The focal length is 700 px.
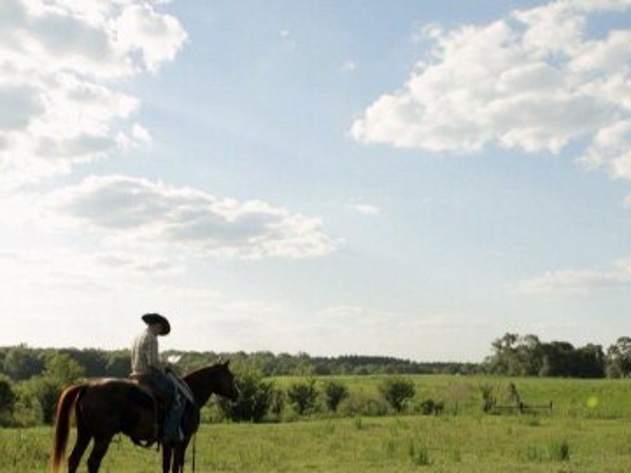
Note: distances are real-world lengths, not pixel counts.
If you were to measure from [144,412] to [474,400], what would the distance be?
46.8m

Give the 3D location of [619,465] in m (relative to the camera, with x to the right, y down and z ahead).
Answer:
(8.05, 6.07, 18.31)

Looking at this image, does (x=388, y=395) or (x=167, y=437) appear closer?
(x=167, y=437)

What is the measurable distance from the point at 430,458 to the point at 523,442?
7244mm

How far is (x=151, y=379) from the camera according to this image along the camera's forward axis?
11935mm

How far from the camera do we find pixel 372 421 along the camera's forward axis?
40047 millimetres

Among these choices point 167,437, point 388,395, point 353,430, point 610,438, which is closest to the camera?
point 167,437

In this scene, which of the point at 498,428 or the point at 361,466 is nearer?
the point at 361,466

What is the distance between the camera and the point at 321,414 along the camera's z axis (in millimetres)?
47123

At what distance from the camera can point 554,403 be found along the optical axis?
200ft

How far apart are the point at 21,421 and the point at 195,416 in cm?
2995

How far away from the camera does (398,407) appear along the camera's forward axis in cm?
5121

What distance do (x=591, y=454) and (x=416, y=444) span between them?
6.55 m

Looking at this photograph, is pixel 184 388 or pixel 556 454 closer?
pixel 184 388

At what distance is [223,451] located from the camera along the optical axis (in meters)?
23.8

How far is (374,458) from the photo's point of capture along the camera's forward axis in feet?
73.0

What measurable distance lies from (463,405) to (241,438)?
29.7 meters

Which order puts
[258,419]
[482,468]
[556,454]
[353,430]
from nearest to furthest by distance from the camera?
1. [482,468]
2. [556,454]
3. [353,430]
4. [258,419]

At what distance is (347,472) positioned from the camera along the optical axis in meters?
16.8

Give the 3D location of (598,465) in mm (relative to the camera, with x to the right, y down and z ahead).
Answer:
(7492, 6073, 18307)

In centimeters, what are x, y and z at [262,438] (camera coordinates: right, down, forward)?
(-223, 847, 2870)

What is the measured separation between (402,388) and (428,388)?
25.7 m

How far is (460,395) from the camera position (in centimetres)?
5737
